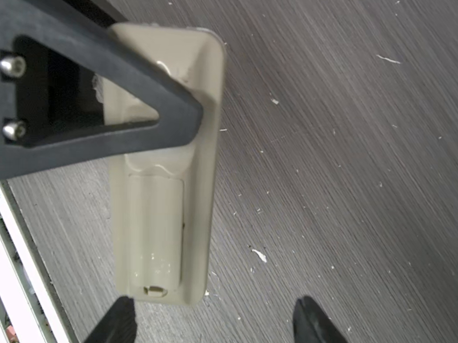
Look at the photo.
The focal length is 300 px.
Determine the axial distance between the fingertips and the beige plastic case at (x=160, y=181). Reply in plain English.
The forward distance from the fingertips along the gripper's pointing direction to the beige plastic case at (x=160, y=181) is 1.7 inches.
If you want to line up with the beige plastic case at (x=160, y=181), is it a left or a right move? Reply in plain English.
With respect to the fingers, the beige plastic case at (x=160, y=181) is located on the left.
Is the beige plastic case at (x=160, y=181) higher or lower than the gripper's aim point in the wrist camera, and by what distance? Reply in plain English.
The vertical component of the beige plastic case at (x=160, y=181)'s offset from the gripper axis, in the wrist image, is 0.7 inches up.
